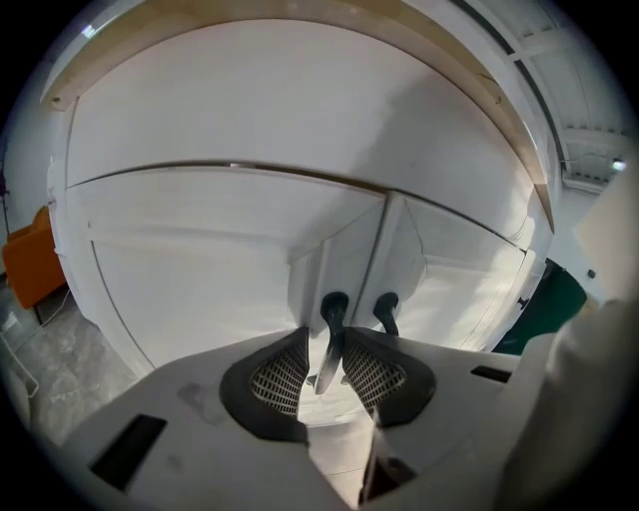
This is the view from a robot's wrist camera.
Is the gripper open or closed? Partly open.
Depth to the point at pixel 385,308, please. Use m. 0.109 meters
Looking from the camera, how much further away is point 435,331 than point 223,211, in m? 0.058 meters
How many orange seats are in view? There is one orange seat.
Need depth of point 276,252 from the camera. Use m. 0.094 meters
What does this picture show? A wide-angle view from a gripper with dark, ridged fingertips in front of a white cabinet-like piece of furniture, with an orange seat off to the left.
